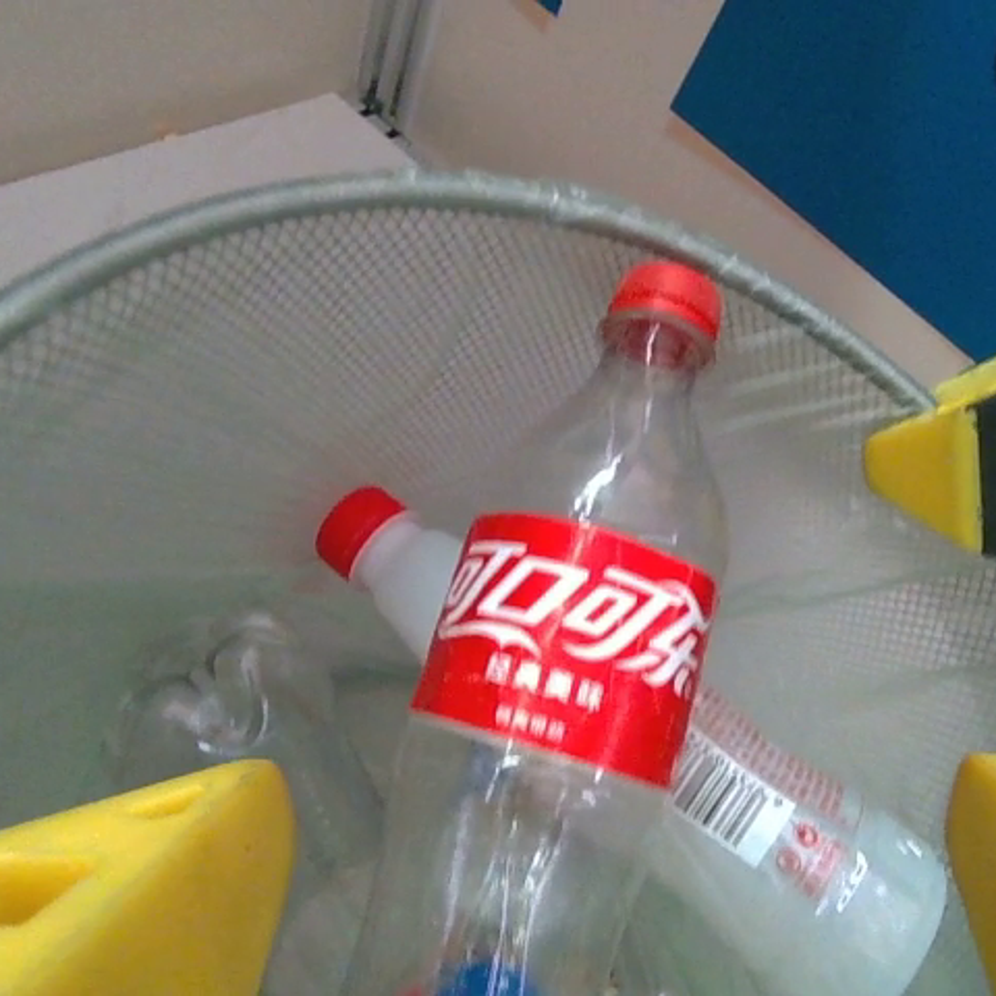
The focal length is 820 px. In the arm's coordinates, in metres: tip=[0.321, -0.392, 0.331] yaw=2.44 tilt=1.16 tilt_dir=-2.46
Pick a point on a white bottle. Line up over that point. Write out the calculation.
White bottle: pixel (814, 882)
Spot straight below the gripper: (436, 939)
Offset right in the image ≈ 0.096 m
Offset up in the image ≈ 0.020 m
Image right, in the arm's axes = (cos(yaw), sin(yaw)) = (cos(2.44), sin(2.44)) = (-0.764, 0.645)
Image up, in the arm's axes = (-sin(yaw), cos(yaw)) = (-0.645, -0.764)
Move = offset right × image right + offset up × image up = 0.096 × (-0.764, 0.645) + 0.020 × (-0.645, -0.764) = (-0.086, 0.047) m
Target = tip + move = (0.321, -0.392) + (-0.086, 0.047) = (0.235, -0.345) m
Distance to move = √((-0.086)² + 0.047²) = 0.098 m
Lined up before moving (within 0.02 m)? 0.098 ≥ 0.02, so no
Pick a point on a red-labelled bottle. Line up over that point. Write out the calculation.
Red-labelled bottle: pixel (550, 706)
Spot straight below the gripper: (436, 939)
Offset right in the image ≈ 0.011 m
Offset up in the image ≈ 0.038 m
Image right, in the arm's axes = (cos(yaw), sin(yaw)) = (cos(2.44), sin(2.44)) = (-0.764, 0.645)
Image up, in the arm's axes = (-sin(yaw), cos(yaw)) = (-0.645, -0.764)
Move = offset right × image right + offset up × image up = 0.011 × (-0.764, 0.645) + 0.038 × (-0.645, -0.764) = (-0.033, -0.022) m
Target = tip + move = (0.321, -0.392) + (-0.033, -0.022) = (0.288, -0.414) m
Distance to move = √((-0.033)² + (-0.022)²) = 0.040 m
Lined up before moving (within 0.02 m)? 0.040 ≥ 0.02, so no
